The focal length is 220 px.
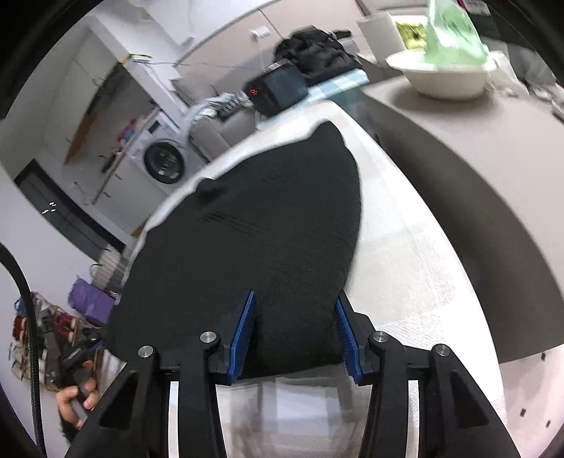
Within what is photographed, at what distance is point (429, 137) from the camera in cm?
15.8

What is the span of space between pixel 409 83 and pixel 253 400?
41.9 cm

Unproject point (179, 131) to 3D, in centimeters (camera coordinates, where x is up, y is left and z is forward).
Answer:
(102.4, 100.2, 159.2)

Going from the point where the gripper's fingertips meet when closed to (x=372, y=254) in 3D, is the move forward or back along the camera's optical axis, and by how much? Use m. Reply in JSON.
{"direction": "forward", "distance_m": 0.044}

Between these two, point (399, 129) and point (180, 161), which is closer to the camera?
point (399, 129)

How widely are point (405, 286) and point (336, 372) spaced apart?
0.081 metres

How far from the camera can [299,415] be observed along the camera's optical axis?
0.404ft

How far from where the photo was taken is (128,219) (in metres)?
2.613

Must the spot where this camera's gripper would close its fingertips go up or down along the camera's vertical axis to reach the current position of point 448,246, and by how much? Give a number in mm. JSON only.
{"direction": "up", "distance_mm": 35}

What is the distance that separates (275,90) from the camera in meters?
0.815

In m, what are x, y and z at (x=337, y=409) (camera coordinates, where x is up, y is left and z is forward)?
(-0.114, -0.032, 0.115)

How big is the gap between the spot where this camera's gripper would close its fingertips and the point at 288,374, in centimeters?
6.9

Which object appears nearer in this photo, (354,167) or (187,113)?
(354,167)

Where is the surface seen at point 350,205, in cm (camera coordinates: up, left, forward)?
(3.6, -5.6, 19.4)

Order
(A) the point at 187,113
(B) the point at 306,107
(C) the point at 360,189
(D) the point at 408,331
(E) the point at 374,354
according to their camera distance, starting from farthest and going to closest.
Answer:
1. (A) the point at 187,113
2. (B) the point at 306,107
3. (C) the point at 360,189
4. (D) the point at 408,331
5. (E) the point at 374,354

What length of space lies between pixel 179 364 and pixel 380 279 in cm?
14.6

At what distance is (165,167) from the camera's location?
2042mm

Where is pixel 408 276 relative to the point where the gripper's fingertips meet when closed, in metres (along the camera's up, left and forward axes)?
(0.012, -0.089, 0.017)

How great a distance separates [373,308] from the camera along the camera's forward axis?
147mm

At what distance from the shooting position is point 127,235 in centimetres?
281.6

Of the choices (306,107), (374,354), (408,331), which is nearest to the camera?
(374,354)

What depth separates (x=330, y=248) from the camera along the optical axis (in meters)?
0.168

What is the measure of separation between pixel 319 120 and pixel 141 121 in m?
2.422

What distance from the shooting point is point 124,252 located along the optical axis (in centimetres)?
265.3

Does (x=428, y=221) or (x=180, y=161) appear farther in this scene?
(x=180, y=161)

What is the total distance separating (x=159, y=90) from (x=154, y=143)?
568mm

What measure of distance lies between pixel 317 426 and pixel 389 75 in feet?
2.000
